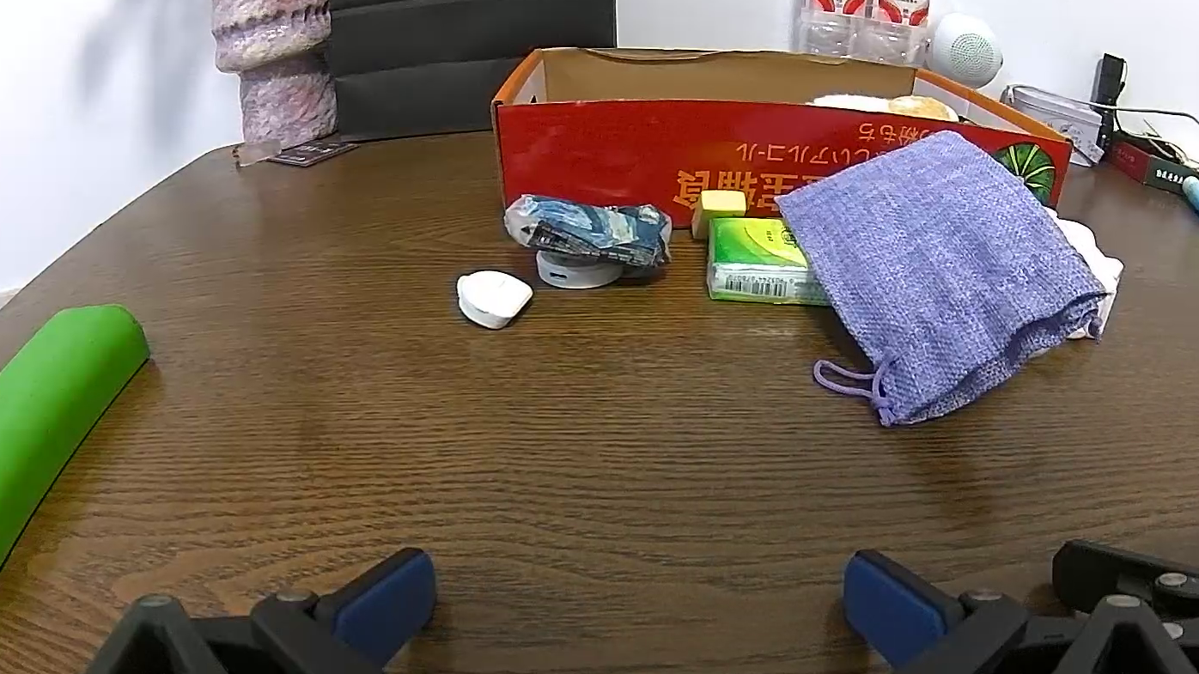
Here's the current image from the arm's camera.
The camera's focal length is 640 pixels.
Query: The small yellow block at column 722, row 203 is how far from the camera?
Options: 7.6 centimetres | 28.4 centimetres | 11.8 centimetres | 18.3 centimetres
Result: 28.4 centimetres
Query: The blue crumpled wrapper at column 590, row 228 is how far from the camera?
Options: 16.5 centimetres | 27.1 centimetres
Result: 27.1 centimetres
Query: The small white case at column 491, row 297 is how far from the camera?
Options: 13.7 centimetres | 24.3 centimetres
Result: 24.3 centimetres
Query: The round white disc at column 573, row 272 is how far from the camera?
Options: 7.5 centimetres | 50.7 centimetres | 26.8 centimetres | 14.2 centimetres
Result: 26.8 centimetres
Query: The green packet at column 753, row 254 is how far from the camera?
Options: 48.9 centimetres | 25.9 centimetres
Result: 25.9 centimetres
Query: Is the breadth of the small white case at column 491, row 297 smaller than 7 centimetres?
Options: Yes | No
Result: Yes
